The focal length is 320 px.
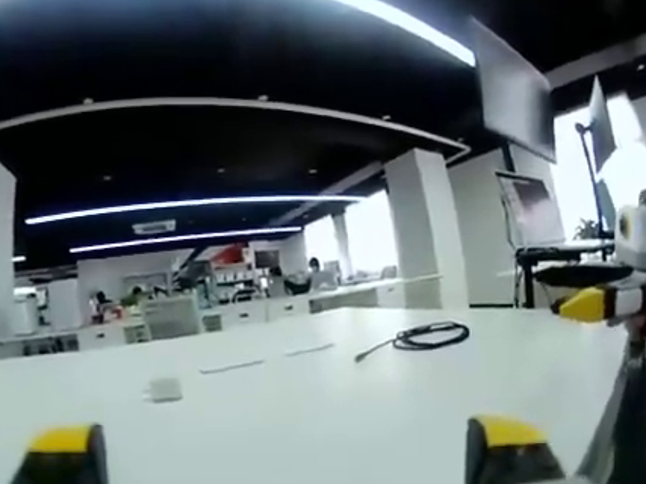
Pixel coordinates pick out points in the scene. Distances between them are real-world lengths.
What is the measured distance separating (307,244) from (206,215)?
1953mm

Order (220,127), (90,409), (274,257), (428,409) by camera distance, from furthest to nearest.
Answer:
(274,257)
(220,127)
(90,409)
(428,409)

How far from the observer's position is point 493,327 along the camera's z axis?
0.60 metres

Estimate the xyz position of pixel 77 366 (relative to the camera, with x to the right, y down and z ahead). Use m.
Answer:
(-0.659, 0.325, 0.624)

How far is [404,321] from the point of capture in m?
0.87

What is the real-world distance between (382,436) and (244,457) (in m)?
0.13

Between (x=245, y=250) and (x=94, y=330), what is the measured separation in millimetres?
3933

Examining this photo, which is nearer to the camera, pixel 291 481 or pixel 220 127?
pixel 291 481

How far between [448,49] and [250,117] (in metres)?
2.24

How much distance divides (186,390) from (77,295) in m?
2.28

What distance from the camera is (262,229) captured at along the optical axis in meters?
5.94

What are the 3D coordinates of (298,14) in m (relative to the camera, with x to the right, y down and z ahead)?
(-0.119, -1.808, 2.042)

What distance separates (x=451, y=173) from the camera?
546.3cm

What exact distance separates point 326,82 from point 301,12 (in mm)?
1012

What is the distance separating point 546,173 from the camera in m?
3.84

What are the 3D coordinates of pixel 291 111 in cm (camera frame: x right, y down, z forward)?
(-32.4, -150.1, 341.8)

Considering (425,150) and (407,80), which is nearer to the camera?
(407,80)

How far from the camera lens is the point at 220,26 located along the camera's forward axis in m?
1.97

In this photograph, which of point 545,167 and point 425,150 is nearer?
point 545,167

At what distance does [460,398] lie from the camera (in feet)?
1.00

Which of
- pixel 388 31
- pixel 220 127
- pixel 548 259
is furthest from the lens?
pixel 220 127

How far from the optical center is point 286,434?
27.9cm

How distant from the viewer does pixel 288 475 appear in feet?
0.67
